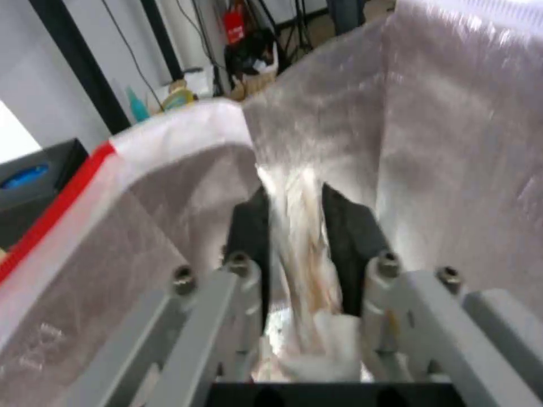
Which is farther out, point (99,121) or point (23,33)? Measured from the camera, the farther of point (99,121) and point (23,33) is point (99,121).
what is distance of point (128,55) to the camera Relative to the camera, point (128,55) sits at a depth of 40.0 in.
How far is point (22,130) from where the picture was taken? The range from the camera to point (22,130) is 22.9 in.
distance from camera to point (14,46)? Point (14,46) lies at roughly 22.9 in from the camera.
Find the depth of point (163,77). Measured from the camera, point (163,77) is 48.7 in away.
Camera-to-point (167,85) range? Point (167,85) appears at a camera distance of 48.1 in.
